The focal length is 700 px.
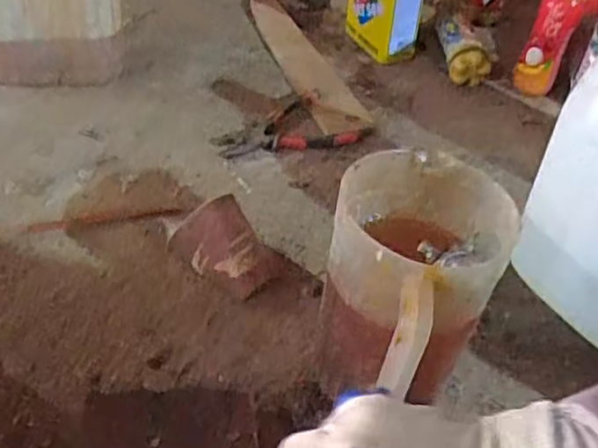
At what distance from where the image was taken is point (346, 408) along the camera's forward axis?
329 millimetres

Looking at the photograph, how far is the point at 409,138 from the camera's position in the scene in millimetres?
986

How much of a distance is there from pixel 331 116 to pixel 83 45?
0.349 m

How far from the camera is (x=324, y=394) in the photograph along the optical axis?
0.622 metres

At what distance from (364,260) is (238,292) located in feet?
0.750

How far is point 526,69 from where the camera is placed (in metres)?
1.025

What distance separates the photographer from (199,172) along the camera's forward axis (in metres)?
0.855

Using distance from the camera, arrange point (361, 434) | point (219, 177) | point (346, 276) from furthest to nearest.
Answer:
point (219, 177), point (346, 276), point (361, 434)

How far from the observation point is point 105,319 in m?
0.670

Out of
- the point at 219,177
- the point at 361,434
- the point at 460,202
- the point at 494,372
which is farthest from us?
the point at 219,177

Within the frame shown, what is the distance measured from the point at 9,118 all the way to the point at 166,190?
10.79 inches

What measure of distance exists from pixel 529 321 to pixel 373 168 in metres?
0.273

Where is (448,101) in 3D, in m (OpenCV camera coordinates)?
(0.221, -0.181, 1.027)

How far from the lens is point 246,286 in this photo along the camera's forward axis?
0.693 m

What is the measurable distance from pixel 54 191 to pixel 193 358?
1.033 ft

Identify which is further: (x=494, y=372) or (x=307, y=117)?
(x=307, y=117)

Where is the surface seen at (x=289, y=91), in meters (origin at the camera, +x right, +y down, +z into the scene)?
(-0.014, -0.194, 1.019)

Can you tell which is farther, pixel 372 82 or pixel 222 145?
pixel 372 82

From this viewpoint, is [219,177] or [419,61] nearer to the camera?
[219,177]

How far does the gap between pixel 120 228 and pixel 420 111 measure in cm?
47.5

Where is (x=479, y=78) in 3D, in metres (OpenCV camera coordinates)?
(0.267, -0.215, 1.029)

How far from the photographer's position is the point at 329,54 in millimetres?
1102

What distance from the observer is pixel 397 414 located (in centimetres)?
31.9
